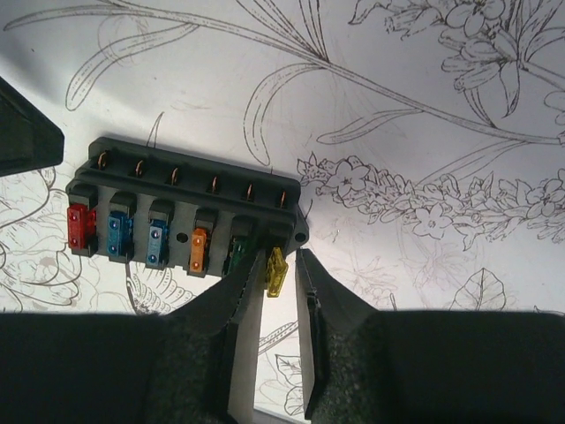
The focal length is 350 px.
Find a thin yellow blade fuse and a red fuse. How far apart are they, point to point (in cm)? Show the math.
Thin yellow blade fuse: pixel (277, 267), depth ≈ 14.4 cm
Red fuse: pixel (81, 220), depth ≈ 14.2 cm
Difference in the image plane ≈ 8.3 cm
Depth difference = 14.4 - 14.2 = 0.2 cm
Straight-line distance = sqrt(difference in the image plane^2 + depth difference^2) = sqrt(8.3^2 + 0.2^2) = 8.3 cm
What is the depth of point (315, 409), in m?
0.084
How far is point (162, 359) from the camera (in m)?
0.040
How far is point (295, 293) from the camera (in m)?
0.198
